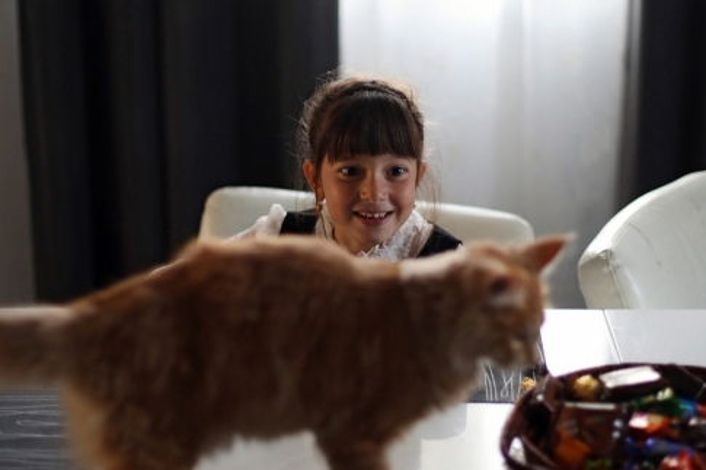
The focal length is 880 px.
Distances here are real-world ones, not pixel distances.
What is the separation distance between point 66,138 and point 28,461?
1320 millimetres

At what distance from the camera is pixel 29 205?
2.30 m

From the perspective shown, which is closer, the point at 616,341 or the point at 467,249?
the point at 467,249

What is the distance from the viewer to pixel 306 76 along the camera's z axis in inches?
84.0

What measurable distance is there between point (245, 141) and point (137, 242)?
1.20 feet

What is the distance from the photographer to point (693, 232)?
5.49 ft

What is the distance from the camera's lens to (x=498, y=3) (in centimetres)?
224

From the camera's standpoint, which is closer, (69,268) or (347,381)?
(347,381)

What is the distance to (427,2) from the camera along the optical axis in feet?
7.38

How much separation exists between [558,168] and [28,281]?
4.76ft

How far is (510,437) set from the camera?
32.4 inches

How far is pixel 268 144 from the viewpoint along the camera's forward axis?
7.28 ft

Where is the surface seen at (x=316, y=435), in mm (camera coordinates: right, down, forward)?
(-29, 161, 709)

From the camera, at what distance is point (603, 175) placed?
92.0 inches

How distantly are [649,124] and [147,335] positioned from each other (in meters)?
1.76

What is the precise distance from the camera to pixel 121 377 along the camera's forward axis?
0.67 meters

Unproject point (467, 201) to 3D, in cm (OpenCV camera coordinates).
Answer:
(31, -9, 238)

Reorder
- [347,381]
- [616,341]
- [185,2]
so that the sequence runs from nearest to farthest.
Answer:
[347,381] < [616,341] < [185,2]

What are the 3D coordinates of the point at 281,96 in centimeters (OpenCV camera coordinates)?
(-17, -34, 216)

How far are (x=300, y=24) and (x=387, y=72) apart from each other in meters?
0.28

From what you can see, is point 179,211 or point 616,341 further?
point 179,211

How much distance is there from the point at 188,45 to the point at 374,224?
0.91m

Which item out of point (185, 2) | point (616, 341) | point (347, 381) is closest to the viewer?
point (347, 381)
